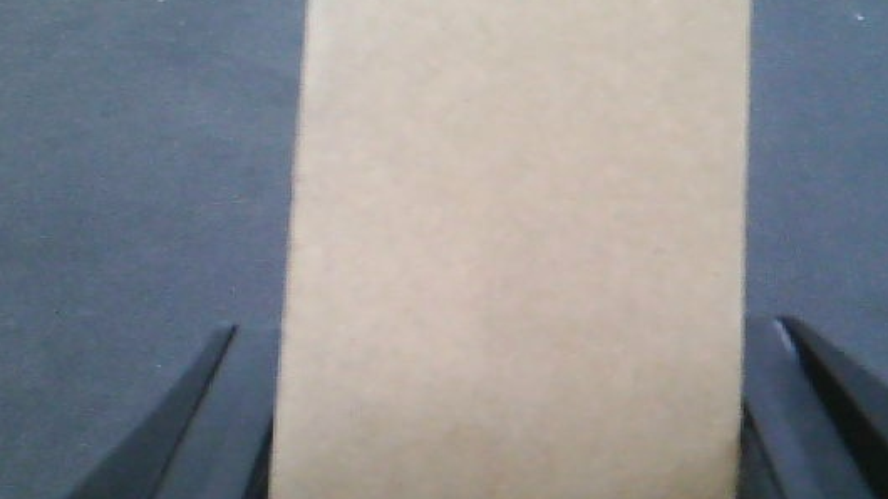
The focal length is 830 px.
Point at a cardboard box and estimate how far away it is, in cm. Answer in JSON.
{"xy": [520, 161], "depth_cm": 8.8}
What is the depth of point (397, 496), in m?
0.085
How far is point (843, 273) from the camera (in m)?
0.544
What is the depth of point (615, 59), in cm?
8.8
